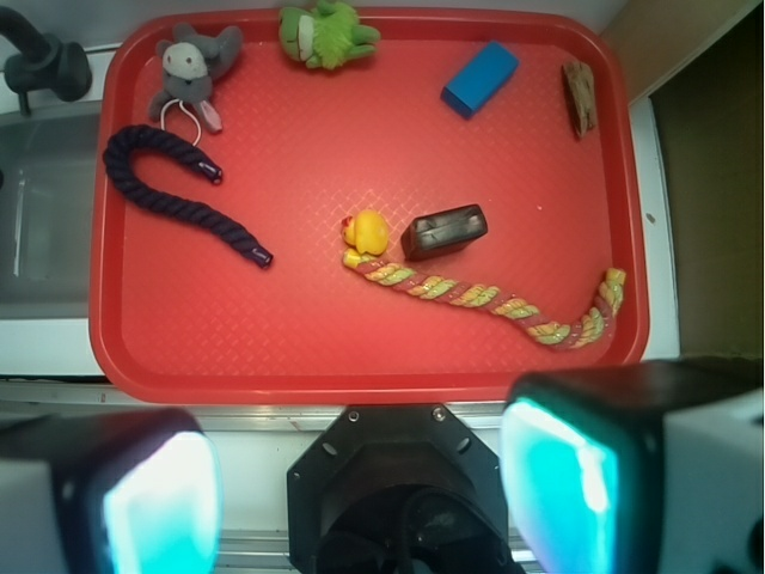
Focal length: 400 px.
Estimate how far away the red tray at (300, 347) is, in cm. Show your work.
Real size ≈ 41.6 cm
Edges: (93, 210), (638, 202)
Size in pixels = √((638 - 93)² + (210 - 202)²) = 545 px
Distance = focal length · real size / size in pixels = 400 · 41.6 / 545 = 30.5 cm
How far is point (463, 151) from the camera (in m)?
0.308
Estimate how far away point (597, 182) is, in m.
0.310
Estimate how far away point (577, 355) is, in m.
0.295
